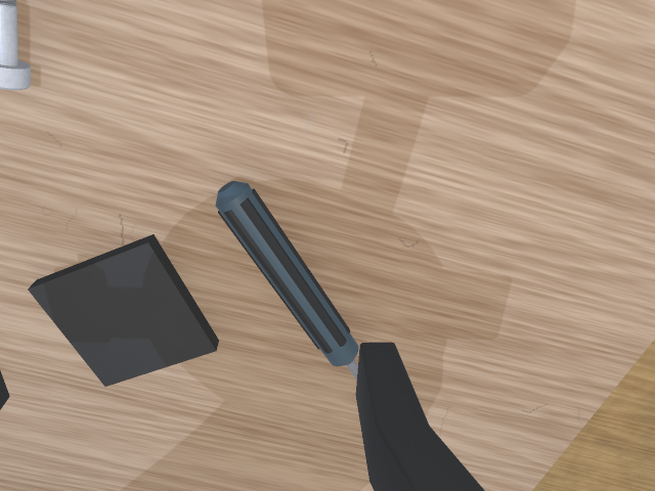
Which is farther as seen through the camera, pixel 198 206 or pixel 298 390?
pixel 298 390

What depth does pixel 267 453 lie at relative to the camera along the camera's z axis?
19.9cm

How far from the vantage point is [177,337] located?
6.38 inches

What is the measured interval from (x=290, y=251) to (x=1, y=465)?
0.168 m

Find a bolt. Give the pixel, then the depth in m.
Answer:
(4, 50), 0.116 m

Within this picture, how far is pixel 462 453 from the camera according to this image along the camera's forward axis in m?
0.202

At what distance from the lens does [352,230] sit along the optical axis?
0.152 metres

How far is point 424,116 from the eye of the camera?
136 millimetres

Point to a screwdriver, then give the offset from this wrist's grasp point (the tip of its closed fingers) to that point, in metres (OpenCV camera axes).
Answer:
(287, 272), offset (0.022, -0.021, 0.034)

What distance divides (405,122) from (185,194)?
6.8 cm

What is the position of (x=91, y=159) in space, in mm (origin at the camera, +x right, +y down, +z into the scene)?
(-69, -25, 138)

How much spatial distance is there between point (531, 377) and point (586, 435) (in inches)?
43.22

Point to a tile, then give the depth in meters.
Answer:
(126,312), 0.157 meters

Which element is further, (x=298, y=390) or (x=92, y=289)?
(x=298, y=390)

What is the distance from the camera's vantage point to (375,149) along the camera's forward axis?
0.460 feet

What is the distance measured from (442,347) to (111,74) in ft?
0.451

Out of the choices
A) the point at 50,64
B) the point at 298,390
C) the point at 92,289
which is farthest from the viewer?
the point at 298,390

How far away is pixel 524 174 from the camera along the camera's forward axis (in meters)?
0.146

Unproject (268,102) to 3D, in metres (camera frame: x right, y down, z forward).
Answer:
(-0.016, -0.039, 0.133)

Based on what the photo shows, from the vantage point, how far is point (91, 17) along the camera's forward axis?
121mm
